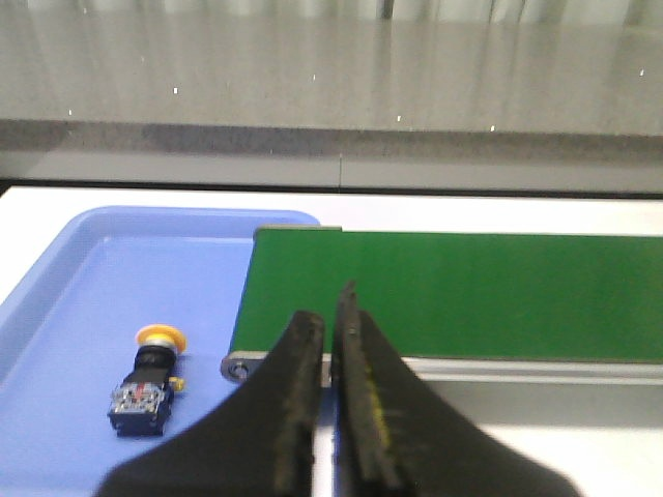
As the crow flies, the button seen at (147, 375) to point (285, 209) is 24cm.
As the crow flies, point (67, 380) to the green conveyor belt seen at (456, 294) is 31cm.
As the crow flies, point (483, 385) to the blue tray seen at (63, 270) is 39cm.
